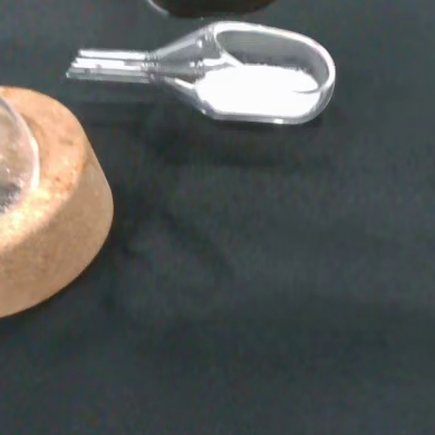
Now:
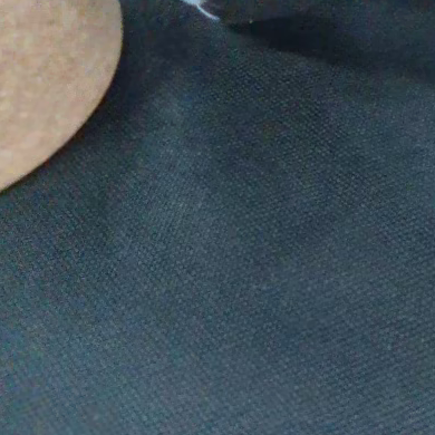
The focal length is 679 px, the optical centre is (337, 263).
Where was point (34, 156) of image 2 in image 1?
[71, 276]
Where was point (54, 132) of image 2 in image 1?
[80, 263]
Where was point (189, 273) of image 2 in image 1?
[148, 329]
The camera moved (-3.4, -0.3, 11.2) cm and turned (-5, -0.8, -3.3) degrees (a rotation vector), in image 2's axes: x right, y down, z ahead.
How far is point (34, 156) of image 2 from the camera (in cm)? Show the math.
Same point in image 1: (71, 276)
Lens distortion: small
Without the rotation = (71, 276) rotated by (5, 0.8, 3.3) degrees = (82, 202)
Parallax in x = 82 - 34 = 48 px
Pixels from centre = 82 - 337 = -255 px
Depth = (focal length * move right - pixels from centre * move ahead) / parallax = (679 * (-3.4) - (-255) * 11.2) / 48 = (-2308.6 - (-2856)) / 48 = 547.4 / 48 = 11.4 cm
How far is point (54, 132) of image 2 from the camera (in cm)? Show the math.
Same point in image 1: (80, 263)
Lens distortion: small
Without the rotation = (80, 263) rotated by (5, 0.8, 3.3) degrees = (92, 189)
Parallax in y = 189 - 132 = 57 px
Pixels from centre = 189 - 263 = -74 px
Depth = (focal length * move down - pixels from centre * move ahead) / parallax = (679 * (-0.3) - (-74) * 11.2) / 57 = (-203.7 - (-828.8)) / 57 = 625.1 / 57 = 11.0 cm
